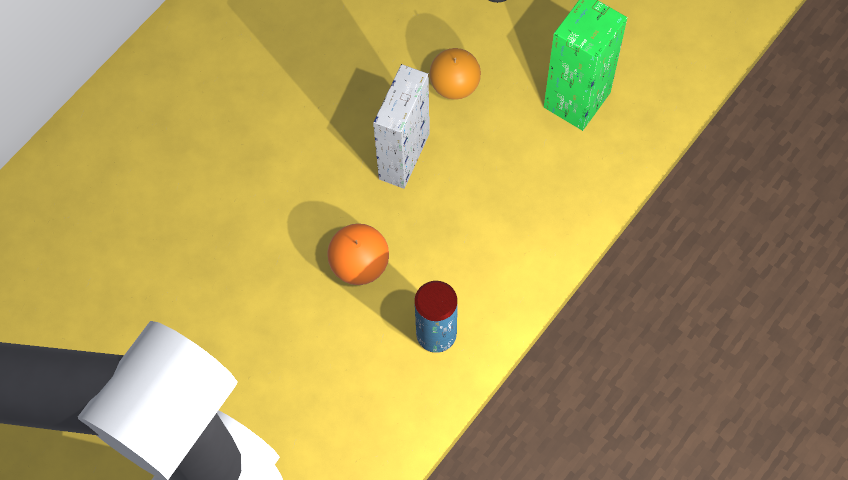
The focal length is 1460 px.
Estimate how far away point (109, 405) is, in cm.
137.4
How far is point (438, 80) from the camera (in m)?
2.001
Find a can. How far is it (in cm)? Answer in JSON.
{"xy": [436, 316], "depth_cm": 178.4}
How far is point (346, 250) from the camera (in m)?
1.884
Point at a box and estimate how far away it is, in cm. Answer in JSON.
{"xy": [584, 61], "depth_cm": 186.1}
